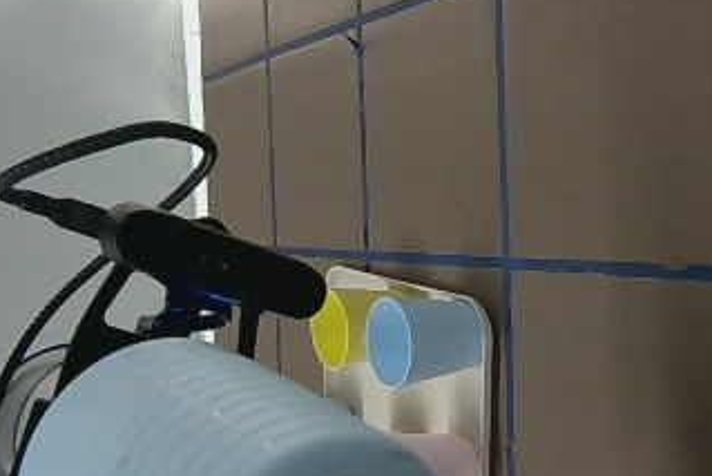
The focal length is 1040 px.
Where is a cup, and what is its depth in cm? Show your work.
Pixel: (416, 338)
Endpoints: (367, 343), (483, 343)
Size in the image = 483 - 367 = 116 px
Real size: about 9.9 cm
Distance = focal length * real size / size in the image = 1040 * 9.9 / 116 = 88.8 cm
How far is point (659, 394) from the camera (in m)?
0.71
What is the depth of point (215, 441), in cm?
24.4
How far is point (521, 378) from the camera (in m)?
0.84
